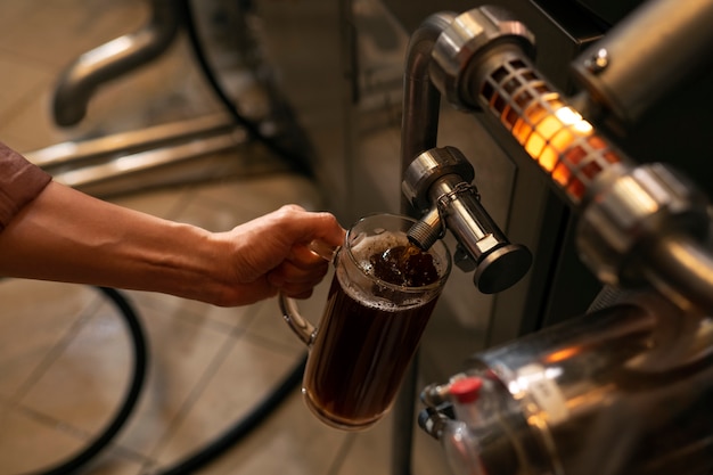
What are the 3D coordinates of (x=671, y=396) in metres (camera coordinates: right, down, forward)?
(0.16, 0.08, 0.36)

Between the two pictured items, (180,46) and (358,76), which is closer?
(358,76)

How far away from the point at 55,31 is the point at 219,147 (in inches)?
34.5

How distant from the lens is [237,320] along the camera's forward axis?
60.4 inches

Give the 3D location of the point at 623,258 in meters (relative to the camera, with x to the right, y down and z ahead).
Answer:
(0.12, 0.01, 0.32)

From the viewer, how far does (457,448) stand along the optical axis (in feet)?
1.29

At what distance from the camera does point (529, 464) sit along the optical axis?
0.37m

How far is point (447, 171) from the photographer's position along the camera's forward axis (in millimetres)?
533

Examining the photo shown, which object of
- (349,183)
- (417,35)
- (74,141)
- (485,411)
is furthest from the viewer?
(74,141)

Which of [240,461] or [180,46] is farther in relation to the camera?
[180,46]

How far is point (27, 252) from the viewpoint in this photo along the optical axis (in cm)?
77

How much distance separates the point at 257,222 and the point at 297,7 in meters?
0.75

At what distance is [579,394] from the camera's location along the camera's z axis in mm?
359

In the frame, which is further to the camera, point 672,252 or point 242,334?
point 242,334

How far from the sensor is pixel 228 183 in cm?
182

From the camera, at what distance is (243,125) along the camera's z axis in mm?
1869

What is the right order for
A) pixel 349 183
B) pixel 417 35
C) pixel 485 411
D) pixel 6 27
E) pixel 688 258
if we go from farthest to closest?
1. pixel 6 27
2. pixel 349 183
3. pixel 417 35
4. pixel 485 411
5. pixel 688 258

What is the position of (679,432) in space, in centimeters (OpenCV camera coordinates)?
(17, 10, 36)

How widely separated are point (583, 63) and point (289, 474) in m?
1.10

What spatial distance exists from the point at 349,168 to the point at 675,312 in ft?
3.61

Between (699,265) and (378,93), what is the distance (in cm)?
87

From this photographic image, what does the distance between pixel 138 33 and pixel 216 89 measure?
23 cm

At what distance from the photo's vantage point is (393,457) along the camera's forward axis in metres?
1.02
